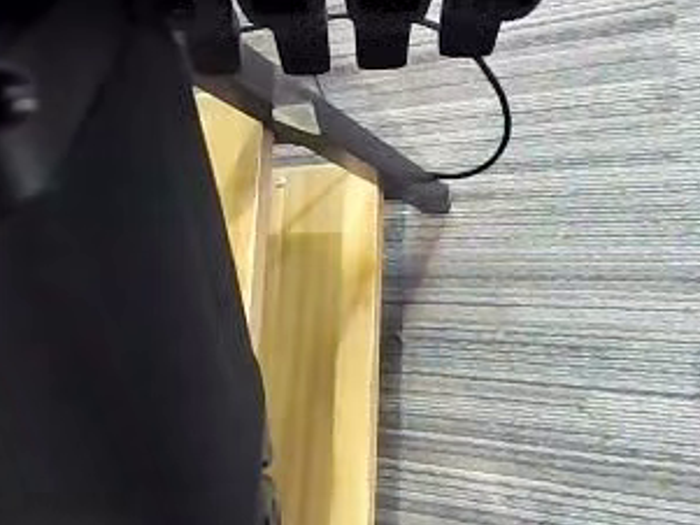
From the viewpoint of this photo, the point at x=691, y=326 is 533 millimetres away.
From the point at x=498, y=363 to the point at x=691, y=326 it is 142 millimetres.
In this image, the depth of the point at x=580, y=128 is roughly 575 millimetres.
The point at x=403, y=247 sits 626 millimetres from the camera.
